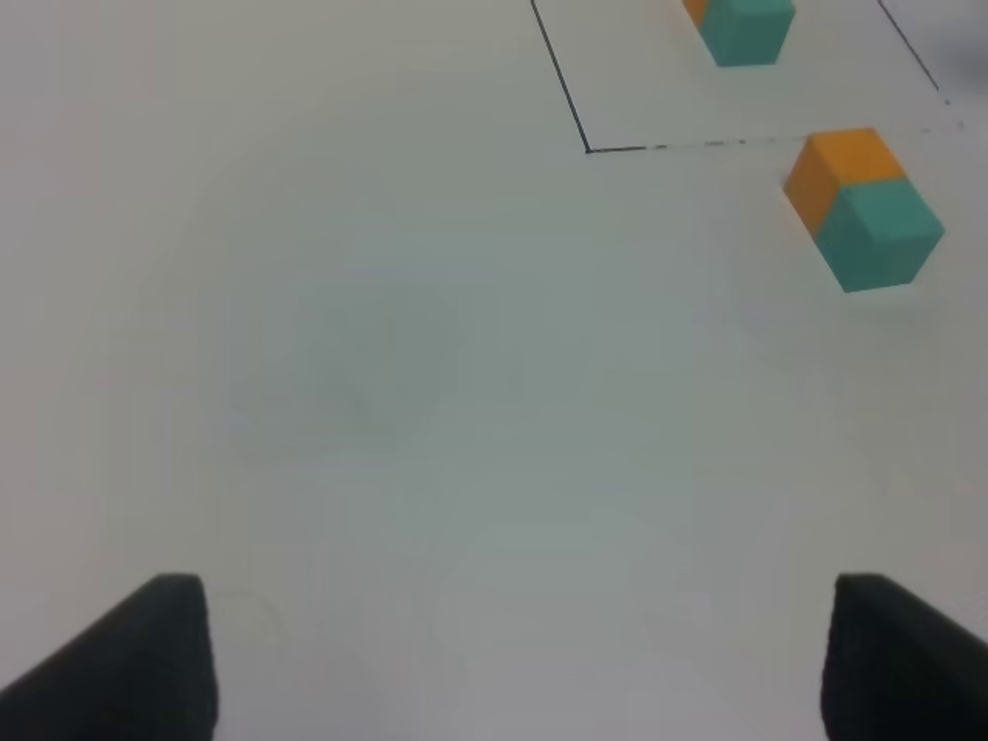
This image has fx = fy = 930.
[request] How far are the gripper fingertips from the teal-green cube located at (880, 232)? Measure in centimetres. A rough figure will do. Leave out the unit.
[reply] 40
